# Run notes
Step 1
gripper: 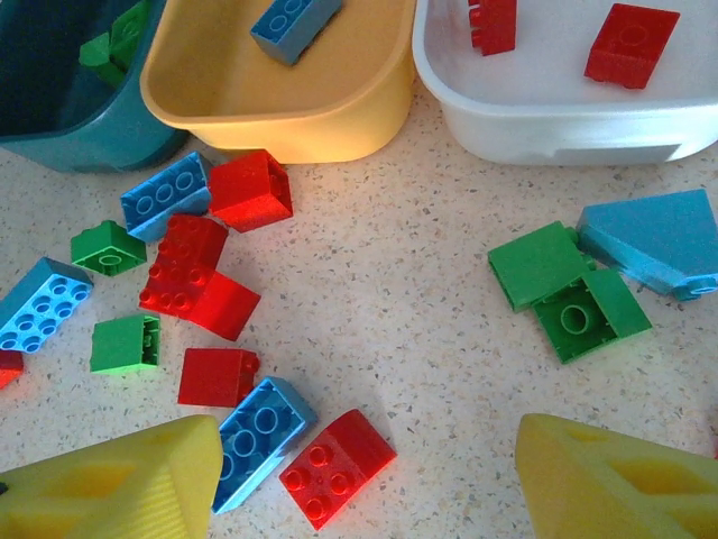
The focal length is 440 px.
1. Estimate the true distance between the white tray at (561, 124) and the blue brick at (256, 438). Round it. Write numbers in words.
twenty centimetres
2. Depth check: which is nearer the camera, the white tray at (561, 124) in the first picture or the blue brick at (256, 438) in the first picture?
the white tray
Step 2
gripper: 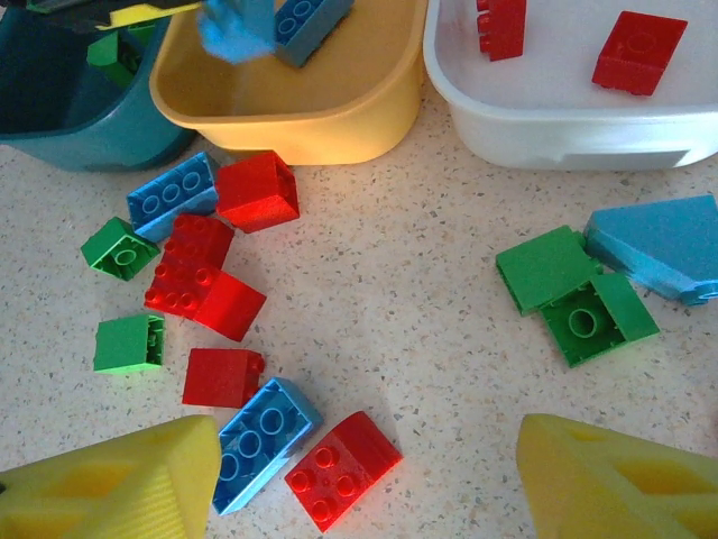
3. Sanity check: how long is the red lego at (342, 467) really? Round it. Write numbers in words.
five centimetres
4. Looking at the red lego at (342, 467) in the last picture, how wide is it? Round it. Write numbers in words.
three centimetres
